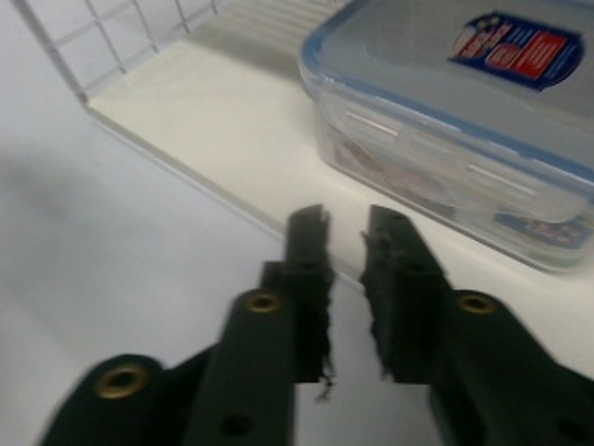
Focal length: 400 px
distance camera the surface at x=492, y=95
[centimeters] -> 11.7 centimeters
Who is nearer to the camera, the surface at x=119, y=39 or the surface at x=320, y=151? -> the surface at x=320, y=151
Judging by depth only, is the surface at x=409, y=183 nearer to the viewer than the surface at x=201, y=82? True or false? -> true
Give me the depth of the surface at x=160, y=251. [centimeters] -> 17.6 centimeters
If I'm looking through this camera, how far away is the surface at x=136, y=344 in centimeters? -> 15.2 centimeters
